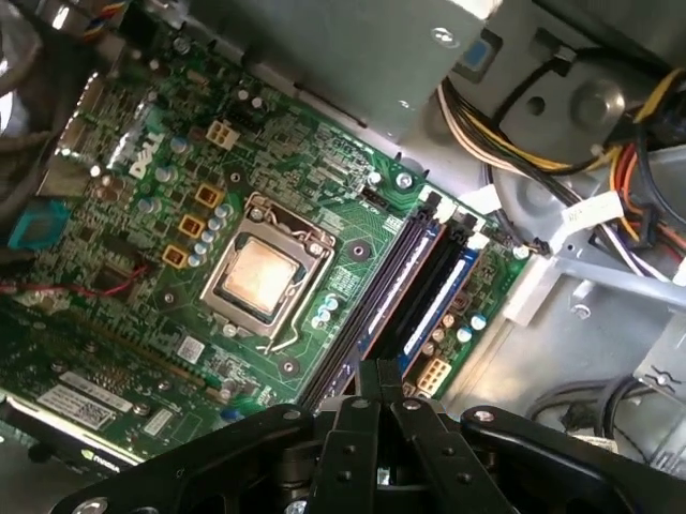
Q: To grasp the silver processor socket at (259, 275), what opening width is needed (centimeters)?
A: 4.9 centimeters
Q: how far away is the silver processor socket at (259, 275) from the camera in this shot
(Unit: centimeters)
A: 22.2 centimeters
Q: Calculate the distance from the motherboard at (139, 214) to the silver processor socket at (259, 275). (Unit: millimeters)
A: 72 millimeters
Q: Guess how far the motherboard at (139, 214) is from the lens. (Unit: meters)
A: 0.224 meters
